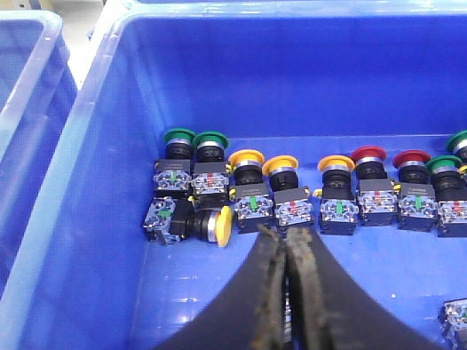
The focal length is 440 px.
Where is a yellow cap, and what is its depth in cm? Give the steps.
Pixel: (280, 161)
Edges: (263, 168), (296, 159)
Span in the image = √((296 - 263)² + (168 - 159)²) = 34 px
Physical span ≈ 3.5 cm
Distance = focal length × physical span / span in the image = 440 × 3.5 / 34 = 45.3 cm
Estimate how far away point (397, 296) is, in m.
0.389
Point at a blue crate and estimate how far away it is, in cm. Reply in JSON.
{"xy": [38, 90], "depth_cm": 33.1}
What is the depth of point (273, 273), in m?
0.088
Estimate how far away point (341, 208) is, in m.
0.413
